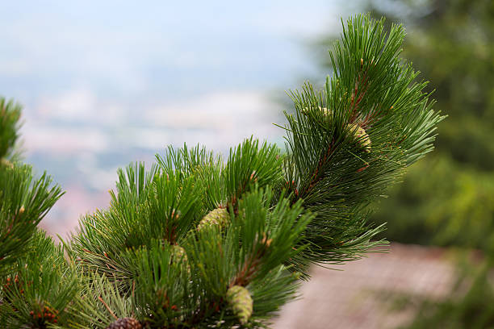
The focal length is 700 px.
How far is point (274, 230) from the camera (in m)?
0.906
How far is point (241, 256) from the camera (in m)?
0.918
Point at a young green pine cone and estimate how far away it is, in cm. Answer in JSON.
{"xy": [240, 302], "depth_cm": 88.8}
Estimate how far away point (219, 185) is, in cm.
106.2
